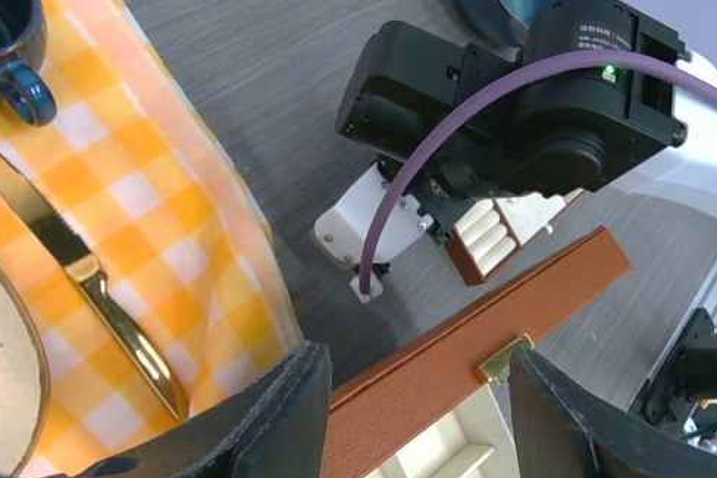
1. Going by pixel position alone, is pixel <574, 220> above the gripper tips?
Yes.
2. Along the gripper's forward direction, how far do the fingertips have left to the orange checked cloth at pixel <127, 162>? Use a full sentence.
To be level with the orange checked cloth at pixel <127, 162>, the gripper must still advance 22.0 centimetres.
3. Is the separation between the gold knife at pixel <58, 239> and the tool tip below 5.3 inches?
No.
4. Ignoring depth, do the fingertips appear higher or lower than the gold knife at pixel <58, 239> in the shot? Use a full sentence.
The fingertips are lower in the shot.
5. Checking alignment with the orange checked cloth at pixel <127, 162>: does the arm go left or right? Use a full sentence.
Measured against the claw, the orange checked cloth at pixel <127, 162> lies left.
